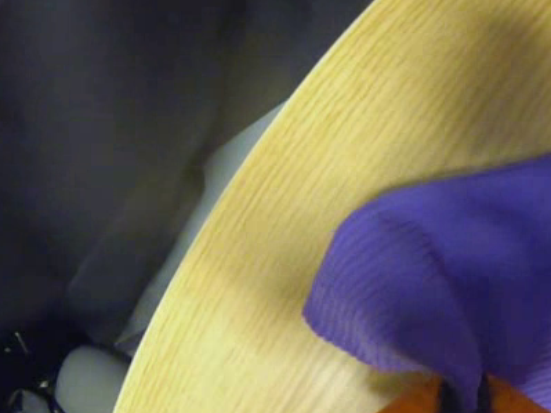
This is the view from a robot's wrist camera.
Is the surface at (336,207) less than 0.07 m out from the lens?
No
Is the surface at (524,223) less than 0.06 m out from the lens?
No
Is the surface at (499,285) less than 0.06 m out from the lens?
No
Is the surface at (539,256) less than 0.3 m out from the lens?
Yes
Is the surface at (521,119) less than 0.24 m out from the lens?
Yes
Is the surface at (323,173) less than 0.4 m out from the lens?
Yes
